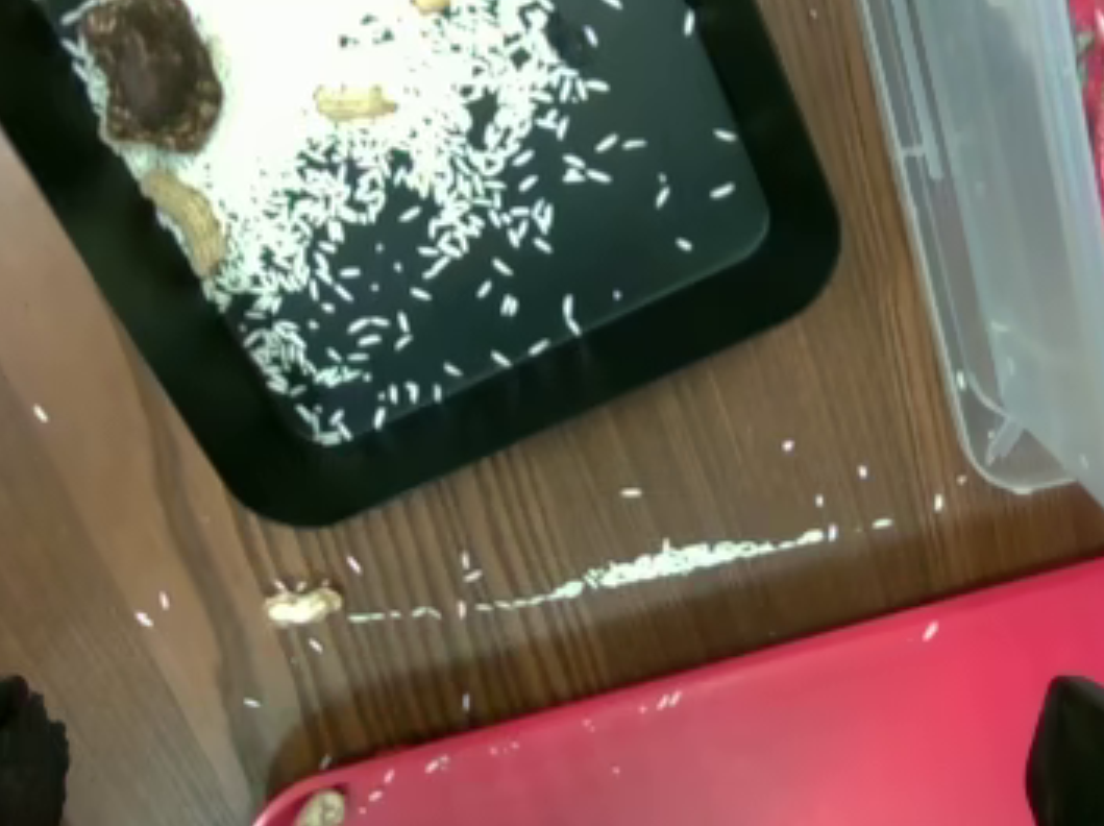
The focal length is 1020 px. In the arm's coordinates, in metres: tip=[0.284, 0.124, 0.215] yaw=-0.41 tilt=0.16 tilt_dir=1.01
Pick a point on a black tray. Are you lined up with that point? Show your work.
Black tray: at (480, 276)
Spot straight below the gripper: (524, 265)
Gap right in the image ≈ -0.013 m
Gap up in the image ≈ -0.003 m
Image right, in the arm's axes = (cos(yaw), sin(yaw)) = (cos(-0.41), sin(-0.41)) = (0.917, -0.399)
Image up, in the arm's axes = (-sin(yaw), cos(yaw)) = (0.399, 0.917)
Move = gap right · image right + gap up · image up = -0.013 · (0.917, -0.399) + (-0.003) · (0.399, 0.917) = (-0.013, 0.002) m
Target = tip + move = (0.284, 0.124) + (-0.013, 0.002) = (0.271, 0.126) m
Distance to move = √((-0.013)² + 0.002²) = 0.013 m
Lined up (within 0.02 m)? 0.013 < 0.02, so yes
